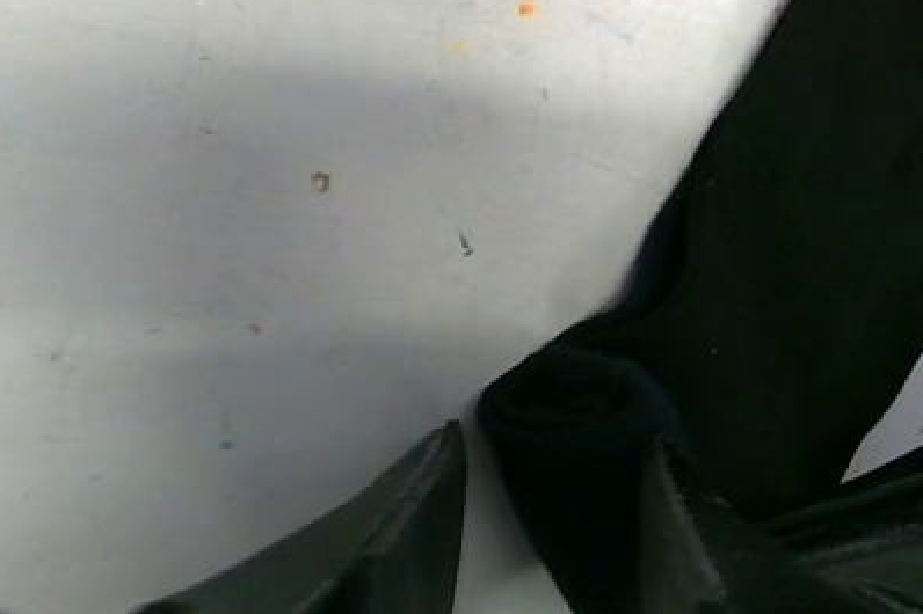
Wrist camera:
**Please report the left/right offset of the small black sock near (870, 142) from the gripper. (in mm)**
Right: 67 mm

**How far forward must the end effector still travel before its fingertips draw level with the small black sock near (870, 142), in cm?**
7.8 cm

